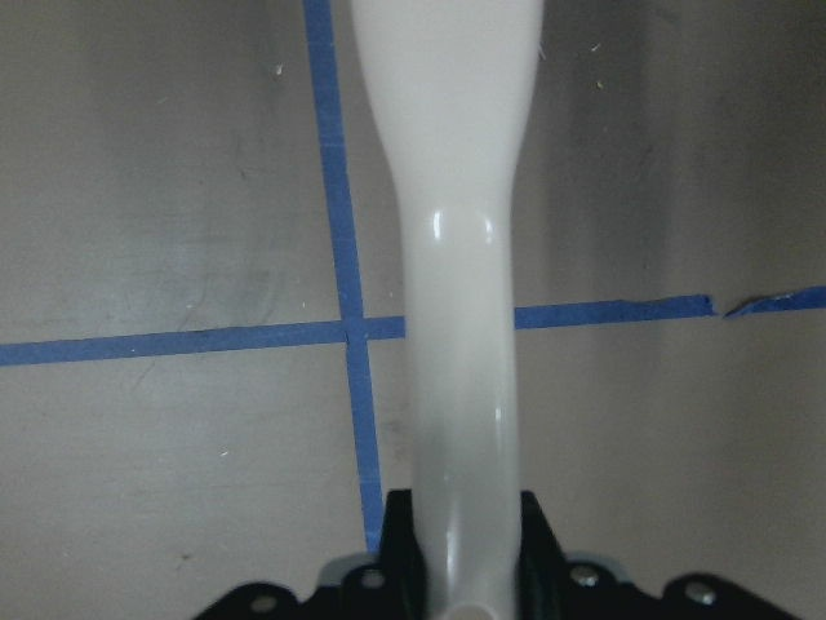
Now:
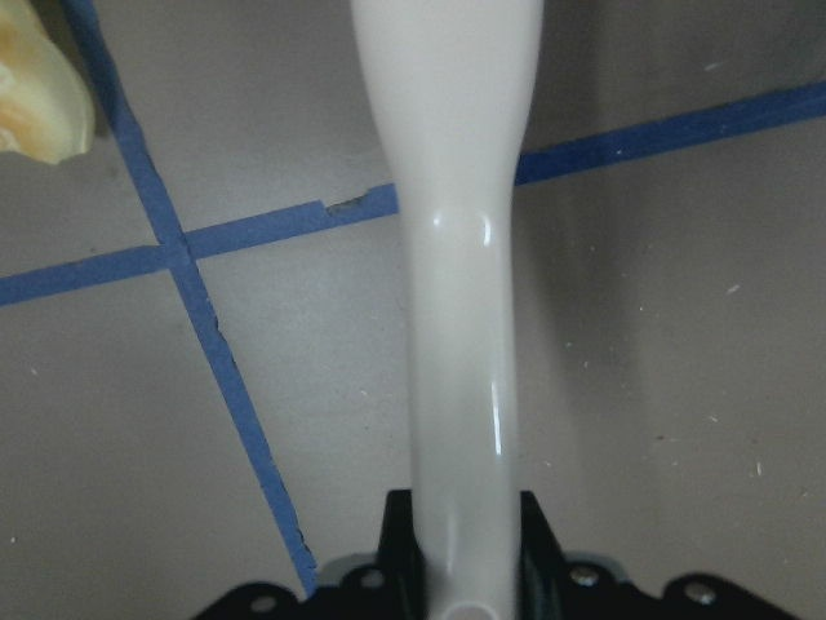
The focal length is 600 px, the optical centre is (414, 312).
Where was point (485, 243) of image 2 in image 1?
moved
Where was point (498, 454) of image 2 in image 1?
moved
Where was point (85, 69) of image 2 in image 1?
out of view
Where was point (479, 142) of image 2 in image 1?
moved
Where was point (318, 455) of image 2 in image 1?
out of view
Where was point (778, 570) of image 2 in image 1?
out of view
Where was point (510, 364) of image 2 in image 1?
moved
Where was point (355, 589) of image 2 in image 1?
on the gripper
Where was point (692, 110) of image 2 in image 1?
[181, 331]
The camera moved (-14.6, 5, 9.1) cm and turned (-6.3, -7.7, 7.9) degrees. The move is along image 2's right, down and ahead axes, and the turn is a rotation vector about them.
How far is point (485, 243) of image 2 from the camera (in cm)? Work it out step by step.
Same point in image 1: it moved, so can't triangulate
Depth ≈ 12.1 cm
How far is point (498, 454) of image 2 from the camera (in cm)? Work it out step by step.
Same point in image 1: it moved, so can't triangulate
Depth ≈ 12.4 cm
